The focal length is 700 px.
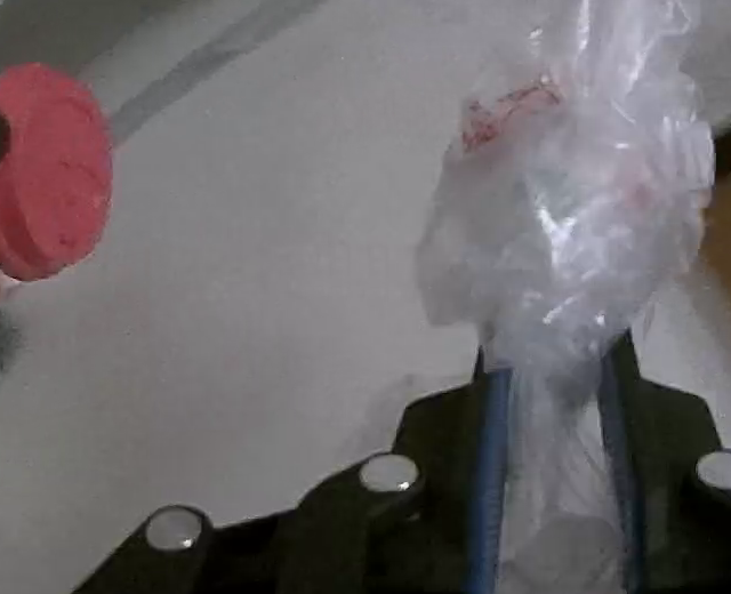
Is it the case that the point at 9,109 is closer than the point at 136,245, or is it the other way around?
the point at 9,109

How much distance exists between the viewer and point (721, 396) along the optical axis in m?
0.163

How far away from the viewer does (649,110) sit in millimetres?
103

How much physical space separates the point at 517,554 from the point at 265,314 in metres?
0.191

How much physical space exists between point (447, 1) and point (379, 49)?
0.212m

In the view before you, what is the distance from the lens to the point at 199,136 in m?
0.400

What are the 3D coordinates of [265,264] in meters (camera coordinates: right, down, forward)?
(-0.043, -0.013, 0.298)

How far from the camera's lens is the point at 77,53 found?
0.625m

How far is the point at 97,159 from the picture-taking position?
0.260 m

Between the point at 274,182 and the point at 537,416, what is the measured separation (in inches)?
9.84

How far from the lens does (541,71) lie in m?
0.113

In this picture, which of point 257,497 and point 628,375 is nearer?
point 628,375

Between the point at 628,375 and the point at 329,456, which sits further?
the point at 329,456

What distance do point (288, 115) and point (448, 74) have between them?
0.311 feet

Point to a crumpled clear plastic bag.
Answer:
[579, 106]

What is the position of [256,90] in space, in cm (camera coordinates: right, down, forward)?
(-6.7, -11.6, 39.3)

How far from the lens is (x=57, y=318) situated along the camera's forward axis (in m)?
0.381

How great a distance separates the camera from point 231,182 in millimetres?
351
